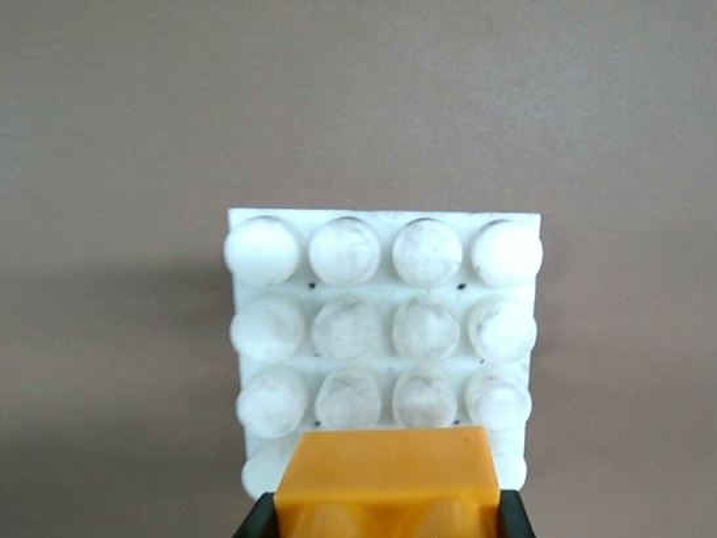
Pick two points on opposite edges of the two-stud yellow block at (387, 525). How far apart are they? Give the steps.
Actual size ≈ 5.9 cm
Edges: (280, 530), (495, 522)
Size in pixels = sqrt((495 - 280)^2 + (530 - 522)^2) = 215 px
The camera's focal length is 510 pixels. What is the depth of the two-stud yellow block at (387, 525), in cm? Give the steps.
Distance from the camera = focal length * actual size / size in pixels = 510 * 5.9 / 215 = 14.0 cm
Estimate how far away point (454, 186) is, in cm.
21.2
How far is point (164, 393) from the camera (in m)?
0.226
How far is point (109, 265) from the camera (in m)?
0.212
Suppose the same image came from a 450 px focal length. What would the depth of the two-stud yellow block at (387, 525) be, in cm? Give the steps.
Distance from the camera = focal length * actual size / size in pixels = 450 * 5.9 / 215 = 12.3 cm
